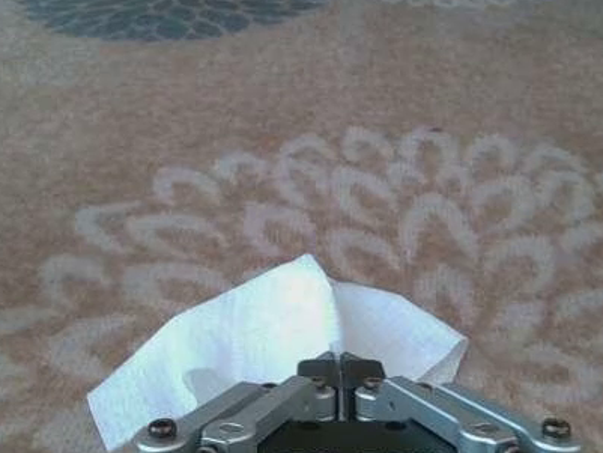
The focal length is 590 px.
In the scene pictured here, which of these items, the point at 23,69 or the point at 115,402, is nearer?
the point at 115,402

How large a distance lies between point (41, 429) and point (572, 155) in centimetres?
34.6

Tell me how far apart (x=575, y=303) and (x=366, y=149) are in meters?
0.17

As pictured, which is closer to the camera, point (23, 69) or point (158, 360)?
point (158, 360)

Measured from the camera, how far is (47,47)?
55.8 cm

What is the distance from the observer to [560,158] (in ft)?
1.26

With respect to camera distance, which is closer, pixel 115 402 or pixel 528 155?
pixel 115 402

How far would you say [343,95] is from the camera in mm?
464

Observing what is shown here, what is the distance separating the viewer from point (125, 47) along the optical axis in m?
0.56

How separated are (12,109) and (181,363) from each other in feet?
1.05

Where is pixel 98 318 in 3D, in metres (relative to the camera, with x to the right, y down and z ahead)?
(-0.095, 0.043, 0.275)

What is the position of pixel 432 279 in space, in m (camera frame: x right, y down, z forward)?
(0.065, 0.026, 0.294)

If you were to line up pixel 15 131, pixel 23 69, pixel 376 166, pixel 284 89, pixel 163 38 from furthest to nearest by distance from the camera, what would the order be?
pixel 163 38, pixel 23 69, pixel 284 89, pixel 15 131, pixel 376 166

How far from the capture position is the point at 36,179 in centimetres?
37.2

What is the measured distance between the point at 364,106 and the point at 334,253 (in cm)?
17.7

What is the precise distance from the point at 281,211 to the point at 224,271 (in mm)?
58

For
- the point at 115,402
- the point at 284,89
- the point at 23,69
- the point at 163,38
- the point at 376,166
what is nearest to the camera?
the point at 115,402

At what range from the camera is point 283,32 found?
58.0cm

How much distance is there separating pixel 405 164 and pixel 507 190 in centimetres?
6.6

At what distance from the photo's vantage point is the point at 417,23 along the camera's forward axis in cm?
59.4

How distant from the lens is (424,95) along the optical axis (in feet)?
1.51

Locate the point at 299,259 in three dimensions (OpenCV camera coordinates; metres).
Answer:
(-0.001, 0.016, 0.284)

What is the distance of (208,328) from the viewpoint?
24.4cm
